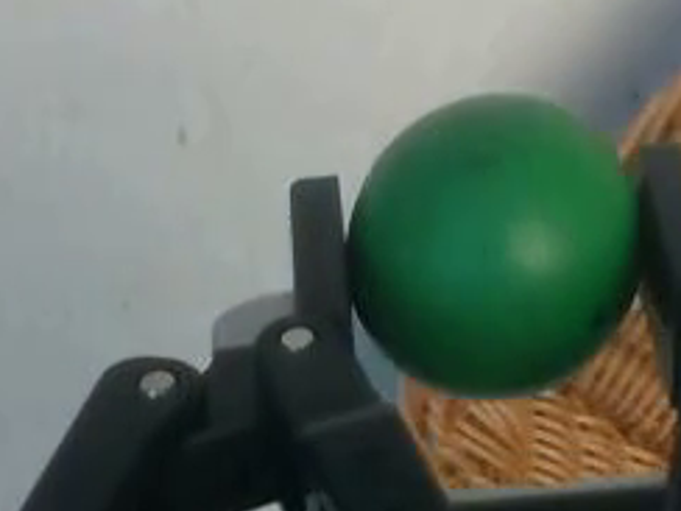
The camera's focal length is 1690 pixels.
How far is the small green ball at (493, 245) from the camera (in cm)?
20.2
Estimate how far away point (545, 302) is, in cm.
19.8
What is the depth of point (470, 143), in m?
0.20
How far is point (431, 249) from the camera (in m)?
0.20
